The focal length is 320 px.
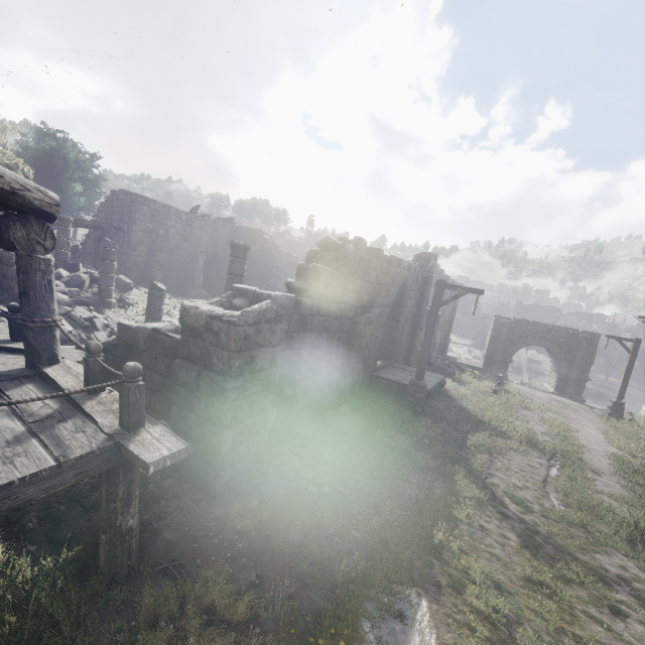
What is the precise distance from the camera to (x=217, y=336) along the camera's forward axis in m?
5.40

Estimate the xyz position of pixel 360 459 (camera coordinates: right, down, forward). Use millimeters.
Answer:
(907, 3277, 7738)

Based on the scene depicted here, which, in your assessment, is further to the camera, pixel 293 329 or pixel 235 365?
pixel 293 329

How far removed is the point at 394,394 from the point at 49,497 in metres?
10.6

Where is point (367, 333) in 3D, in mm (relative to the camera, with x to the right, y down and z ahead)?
(1496, 353, 10758)

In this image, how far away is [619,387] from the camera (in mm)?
18047

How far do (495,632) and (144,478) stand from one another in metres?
5.58

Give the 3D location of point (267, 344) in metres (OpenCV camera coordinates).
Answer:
(-1.01, 0.40, 5.90)

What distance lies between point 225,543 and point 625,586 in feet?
20.7

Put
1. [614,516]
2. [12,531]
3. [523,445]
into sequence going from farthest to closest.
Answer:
[523,445] > [614,516] > [12,531]

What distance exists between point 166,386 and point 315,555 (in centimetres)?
417

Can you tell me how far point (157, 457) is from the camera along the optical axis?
344 cm

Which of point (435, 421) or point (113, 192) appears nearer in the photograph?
point (435, 421)

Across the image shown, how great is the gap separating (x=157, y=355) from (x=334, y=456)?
4495 mm

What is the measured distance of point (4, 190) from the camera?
420 cm

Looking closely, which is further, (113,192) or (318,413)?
(113,192)

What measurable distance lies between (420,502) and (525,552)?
5.79ft

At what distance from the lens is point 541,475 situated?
8.35 metres

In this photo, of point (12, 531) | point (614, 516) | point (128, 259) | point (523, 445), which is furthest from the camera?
point (128, 259)

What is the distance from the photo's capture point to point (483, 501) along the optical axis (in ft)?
21.7

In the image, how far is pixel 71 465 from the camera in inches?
129

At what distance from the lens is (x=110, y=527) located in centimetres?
379

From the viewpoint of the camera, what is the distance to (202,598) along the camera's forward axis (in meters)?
3.79
